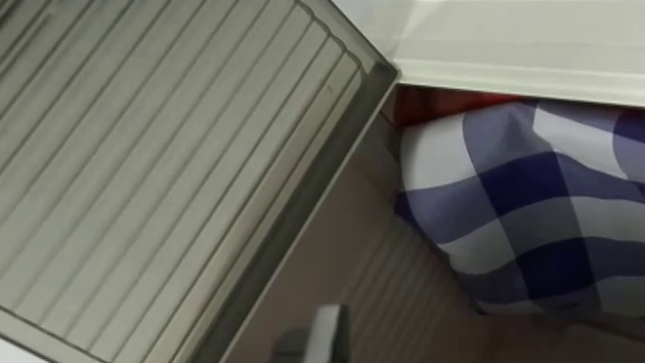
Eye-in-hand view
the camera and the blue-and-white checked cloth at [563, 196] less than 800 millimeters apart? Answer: yes
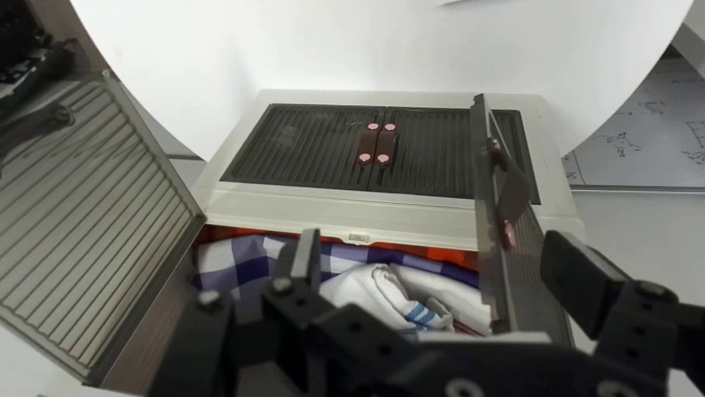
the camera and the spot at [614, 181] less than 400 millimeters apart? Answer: no
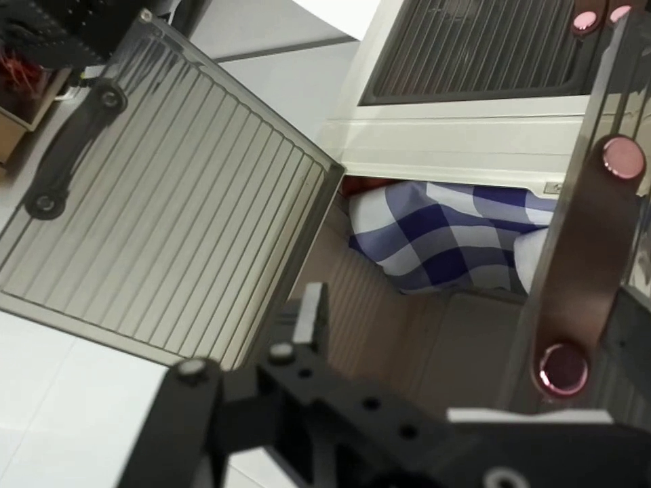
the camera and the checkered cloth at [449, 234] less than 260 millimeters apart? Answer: no
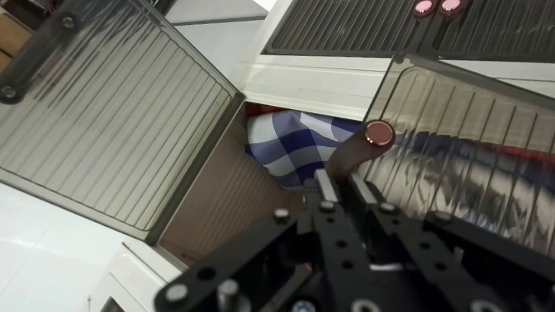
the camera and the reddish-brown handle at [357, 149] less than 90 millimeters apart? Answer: no
